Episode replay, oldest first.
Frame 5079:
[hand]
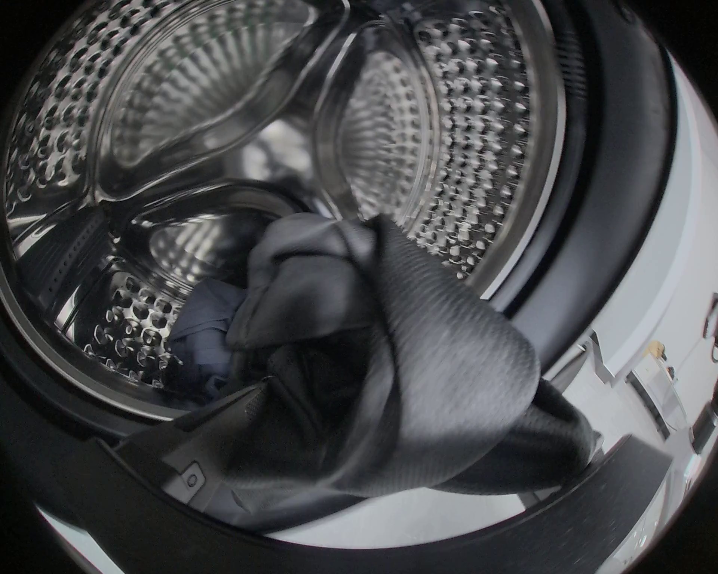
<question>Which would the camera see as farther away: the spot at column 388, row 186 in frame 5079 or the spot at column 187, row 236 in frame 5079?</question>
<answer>The spot at column 388, row 186 in frame 5079.</answer>
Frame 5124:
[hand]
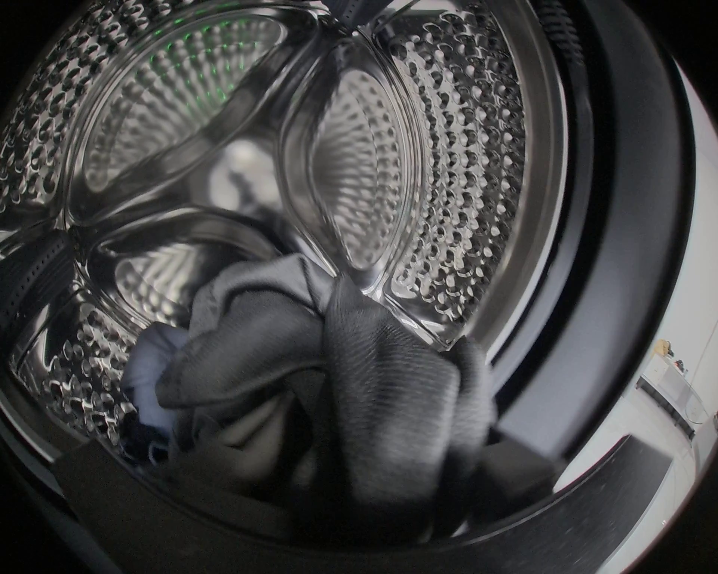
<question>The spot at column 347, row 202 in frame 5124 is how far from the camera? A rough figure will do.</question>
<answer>About 10 inches.</answer>
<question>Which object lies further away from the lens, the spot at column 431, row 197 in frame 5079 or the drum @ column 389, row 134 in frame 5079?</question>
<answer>The spot at column 431, row 197 in frame 5079.</answer>
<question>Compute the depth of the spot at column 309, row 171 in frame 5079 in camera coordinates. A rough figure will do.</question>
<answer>About 8 inches.</answer>
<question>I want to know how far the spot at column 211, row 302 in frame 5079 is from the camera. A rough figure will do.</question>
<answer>About 6 inches.</answer>
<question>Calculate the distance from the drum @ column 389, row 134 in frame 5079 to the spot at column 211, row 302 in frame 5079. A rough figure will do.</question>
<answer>About 13 inches.</answer>
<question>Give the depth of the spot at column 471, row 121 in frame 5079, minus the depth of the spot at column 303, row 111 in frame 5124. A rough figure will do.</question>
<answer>1 inch.</answer>
